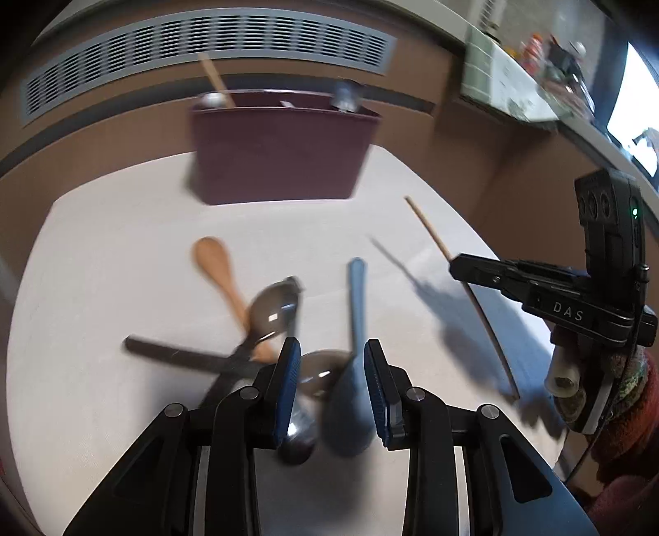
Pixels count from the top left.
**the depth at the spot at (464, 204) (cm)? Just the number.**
74.6

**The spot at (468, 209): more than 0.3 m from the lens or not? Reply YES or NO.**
YES

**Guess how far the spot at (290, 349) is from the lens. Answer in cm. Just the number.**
10.5

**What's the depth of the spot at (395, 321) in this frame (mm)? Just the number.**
194

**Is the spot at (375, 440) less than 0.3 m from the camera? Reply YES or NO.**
YES

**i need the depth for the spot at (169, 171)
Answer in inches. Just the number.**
10.4

